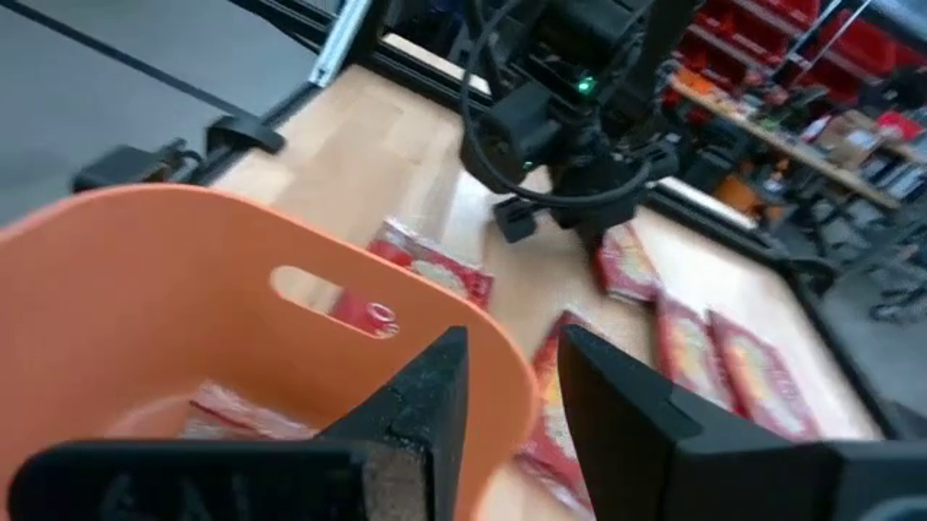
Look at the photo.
If you want to line up with the red popcorn bag near [687, 355], is it a left or a right move? Use a full sentence.
=> The red popcorn bag near [687, 355] lies to the gripper's right.
In end-effector terms, how much left/right and up/down until the tool tip points at the red packet near [768, 397], in centimetres? Use a full sentence.
=> The sideways and vertical offset from the gripper's axis to the red packet near [768, 397] is 27.5 cm to the right and 21.6 cm down.
Say how far the tool tip is from the basket near [147, 313]. Report lengths in centimetres. Use a full sentence.
=> The Euclidean distance from the gripper fingertips to the basket near [147, 313] is 17.3 cm.
wrist view, how much up or down to line the jaws with the red popcorn bag near [687, 355], in centimetres? Use a full sentence.
=> To line the gripper up with the red popcorn bag near [687, 355] in its own frame, it must move 17.8 cm down.
tcp to the red packet near [768, 397] along the approach axis, how far
Report lengths in centimetres. Use a full sentence.
=> The forward distance from the fingertips along the tool axis to the red packet near [768, 397] is 27.0 cm.
How much further along its pointing direction must the tool tip go to reach the level of the red popcorn bag near [687, 355], in centimetres? Use a full sentence.
=> The red popcorn bag near [687, 355] lies ahead of the gripper tips, along the gripper axis, by 28.2 cm.
